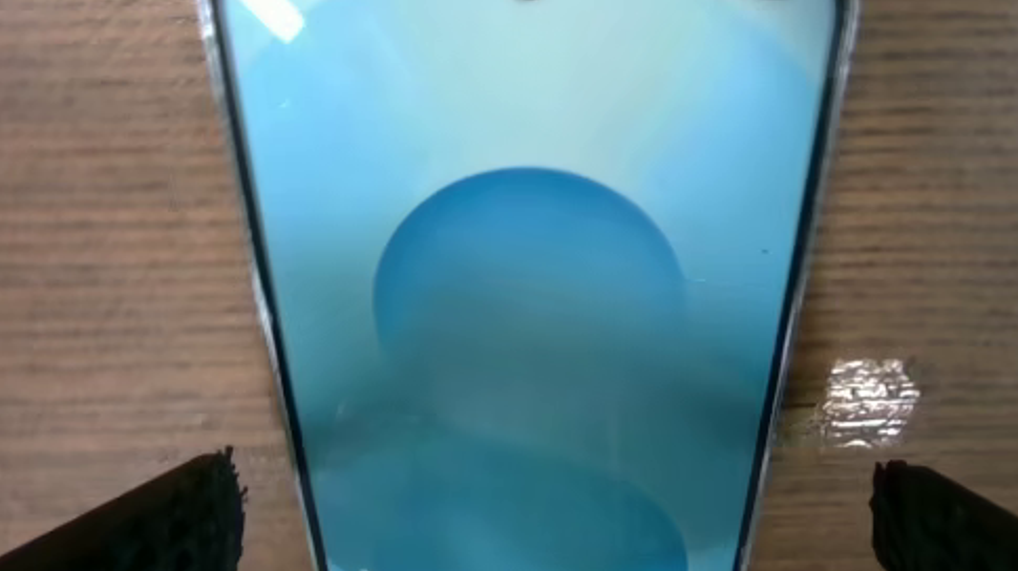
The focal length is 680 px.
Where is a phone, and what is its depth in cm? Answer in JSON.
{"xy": [525, 99], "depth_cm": 7.8}
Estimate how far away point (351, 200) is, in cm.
8.5
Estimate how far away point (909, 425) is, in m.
0.111
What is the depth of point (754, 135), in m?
0.082
